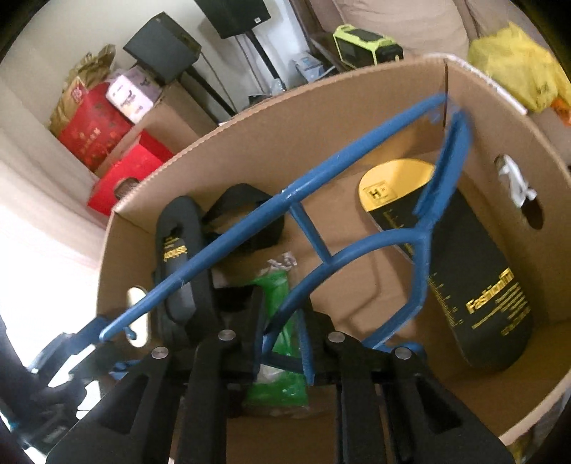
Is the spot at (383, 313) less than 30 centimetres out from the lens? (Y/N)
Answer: Y
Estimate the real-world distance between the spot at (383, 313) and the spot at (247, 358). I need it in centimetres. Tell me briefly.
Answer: The distance separating the spot at (383, 313) and the spot at (247, 358) is roughly 13.6 centimetres.
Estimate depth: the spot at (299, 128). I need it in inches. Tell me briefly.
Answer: In this image, the depth of the spot at (299, 128) is roughly 6.6 inches.
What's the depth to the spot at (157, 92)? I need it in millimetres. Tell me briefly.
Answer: The spot at (157, 92) sits 523 millimetres from the camera.
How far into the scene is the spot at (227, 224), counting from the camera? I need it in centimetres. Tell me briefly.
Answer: The distance from the camera to the spot at (227, 224) is 25.8 centimetres.
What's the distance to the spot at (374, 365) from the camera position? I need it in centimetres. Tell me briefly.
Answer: The camera is separated from the spot at (374, 365) by 6.3 centimetres.
